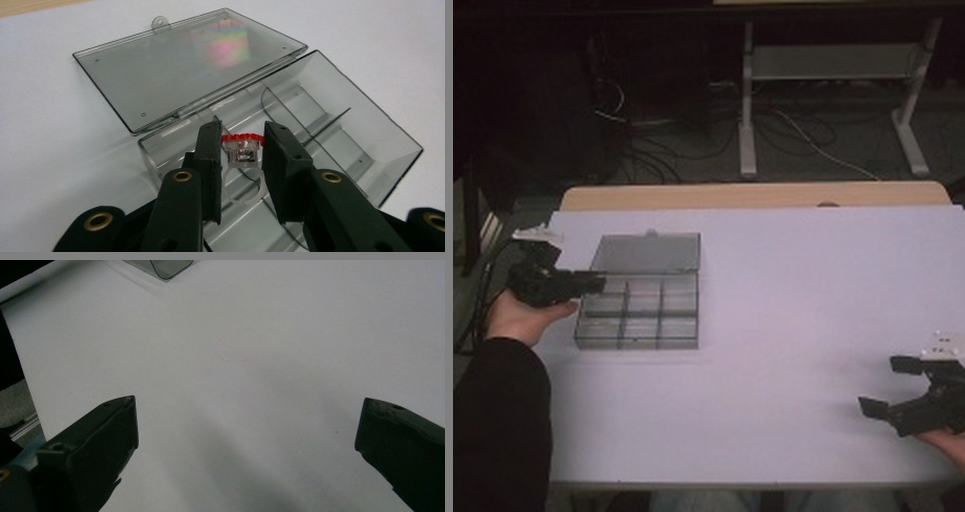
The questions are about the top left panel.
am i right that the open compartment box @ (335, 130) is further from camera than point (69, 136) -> Yep
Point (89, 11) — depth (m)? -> 0.238 meters
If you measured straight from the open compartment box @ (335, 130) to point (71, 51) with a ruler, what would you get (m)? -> 0.264 meters
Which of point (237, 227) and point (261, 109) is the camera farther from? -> Point (261, 109)
